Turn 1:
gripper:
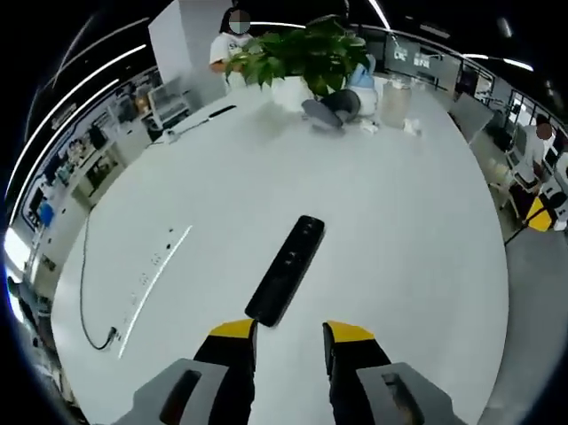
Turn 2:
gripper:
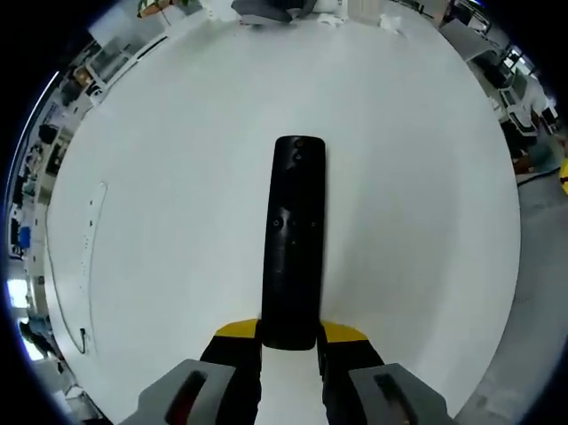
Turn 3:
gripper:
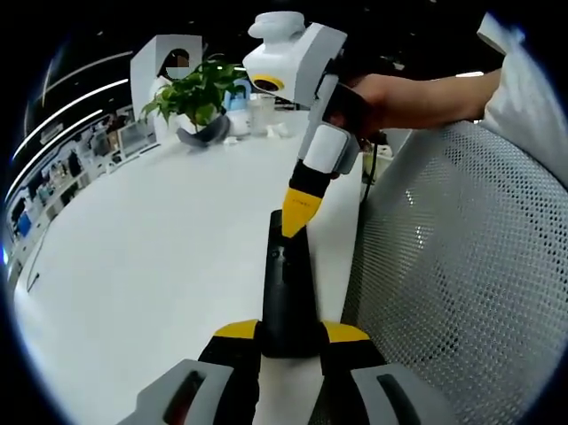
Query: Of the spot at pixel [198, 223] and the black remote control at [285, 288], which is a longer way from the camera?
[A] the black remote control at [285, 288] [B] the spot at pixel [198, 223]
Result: [B]
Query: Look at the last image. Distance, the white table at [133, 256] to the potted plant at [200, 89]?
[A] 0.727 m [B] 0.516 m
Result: [B]
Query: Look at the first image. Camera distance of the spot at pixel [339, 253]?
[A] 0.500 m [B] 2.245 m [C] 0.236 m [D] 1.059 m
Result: [C]
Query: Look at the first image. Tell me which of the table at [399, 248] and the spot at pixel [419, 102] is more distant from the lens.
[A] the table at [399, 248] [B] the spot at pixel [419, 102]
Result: [B]
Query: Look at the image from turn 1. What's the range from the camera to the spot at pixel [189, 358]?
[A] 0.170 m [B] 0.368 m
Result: [A]
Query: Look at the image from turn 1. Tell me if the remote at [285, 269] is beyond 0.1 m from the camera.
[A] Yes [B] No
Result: [A]
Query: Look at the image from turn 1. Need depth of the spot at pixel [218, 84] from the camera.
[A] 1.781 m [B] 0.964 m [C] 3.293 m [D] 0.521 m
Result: [A]
